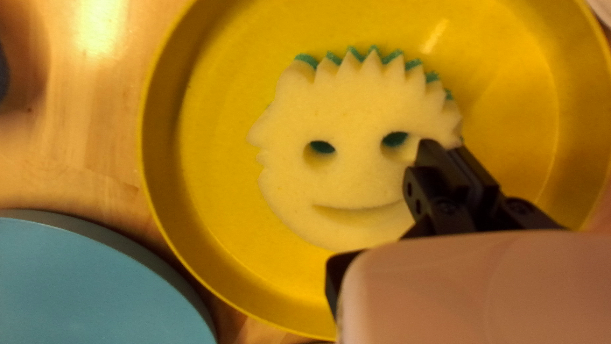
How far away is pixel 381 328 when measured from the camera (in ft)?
0.205

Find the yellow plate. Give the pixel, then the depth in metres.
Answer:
(213, 197), 0.216 metres

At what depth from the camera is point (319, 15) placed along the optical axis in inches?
6.49

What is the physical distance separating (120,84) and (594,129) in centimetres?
25.1

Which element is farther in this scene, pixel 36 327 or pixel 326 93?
pixel 36 327

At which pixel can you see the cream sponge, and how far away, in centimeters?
[343, 178], 16.2 centimeters

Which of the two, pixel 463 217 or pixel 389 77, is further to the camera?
pixel 389 77

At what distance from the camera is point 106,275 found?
0.831 ft

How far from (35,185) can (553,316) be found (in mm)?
272

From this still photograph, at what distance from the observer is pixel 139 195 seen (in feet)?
0.725

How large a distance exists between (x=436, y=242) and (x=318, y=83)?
0.090 m

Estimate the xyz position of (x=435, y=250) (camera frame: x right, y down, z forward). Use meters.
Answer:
(0.030, 0.018, 0.076)

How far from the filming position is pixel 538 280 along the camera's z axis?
6.8cm

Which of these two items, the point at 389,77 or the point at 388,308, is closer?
the point at 388,308

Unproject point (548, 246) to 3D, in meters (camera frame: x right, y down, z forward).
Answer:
(0.055, 0.017, 0.075)

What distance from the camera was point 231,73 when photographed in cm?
18.0

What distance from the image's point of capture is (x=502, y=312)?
62 mm

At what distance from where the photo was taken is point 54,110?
0.195m

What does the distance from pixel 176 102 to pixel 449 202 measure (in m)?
0.145
